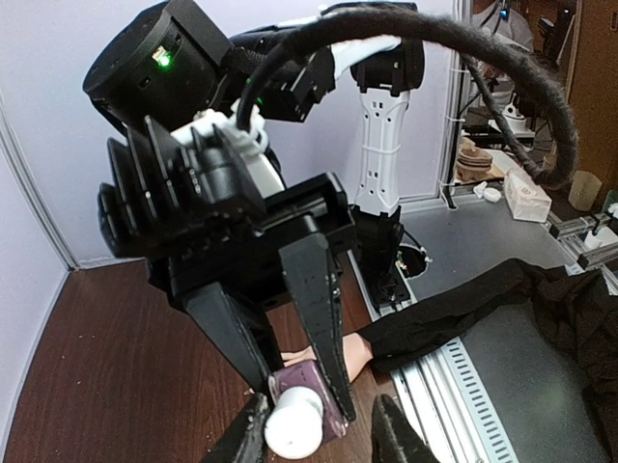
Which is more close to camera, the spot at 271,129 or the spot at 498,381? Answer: spot at 498,381
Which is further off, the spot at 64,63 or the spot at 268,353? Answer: spot at 64,63
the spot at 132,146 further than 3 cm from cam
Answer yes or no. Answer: Yes
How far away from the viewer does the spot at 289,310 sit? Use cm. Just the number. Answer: 56.2
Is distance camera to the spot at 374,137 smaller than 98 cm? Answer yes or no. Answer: Yes
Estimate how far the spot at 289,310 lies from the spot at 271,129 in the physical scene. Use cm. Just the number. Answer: 35.9
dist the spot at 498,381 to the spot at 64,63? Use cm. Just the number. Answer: 96.9
